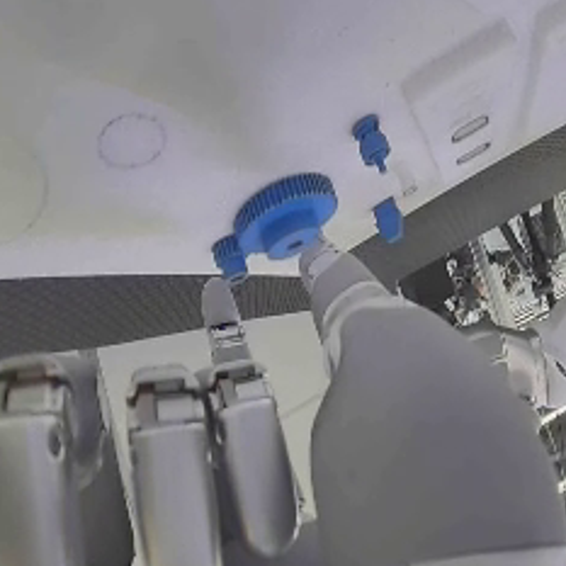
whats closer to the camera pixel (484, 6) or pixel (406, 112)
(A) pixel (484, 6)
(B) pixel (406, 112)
(A)
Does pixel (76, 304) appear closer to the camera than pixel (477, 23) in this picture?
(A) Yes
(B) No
(B)
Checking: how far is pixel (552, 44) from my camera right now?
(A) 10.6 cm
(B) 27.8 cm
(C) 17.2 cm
(A)
